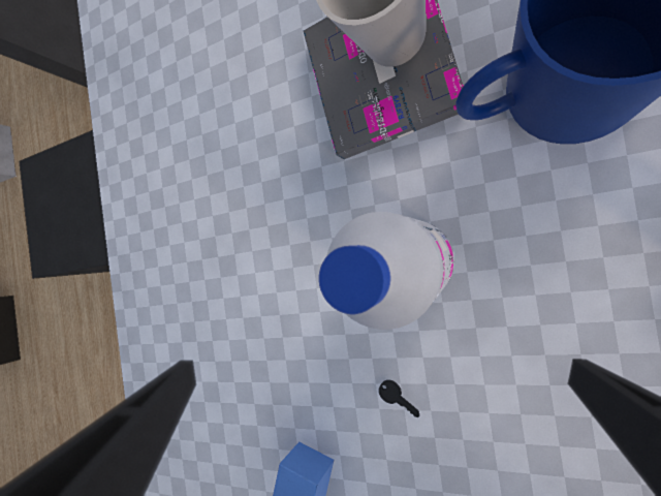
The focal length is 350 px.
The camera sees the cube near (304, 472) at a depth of 30.7cm.
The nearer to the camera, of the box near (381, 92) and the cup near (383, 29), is the cup.
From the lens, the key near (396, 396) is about 30.4cm away.
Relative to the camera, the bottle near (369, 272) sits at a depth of 15.0cm.
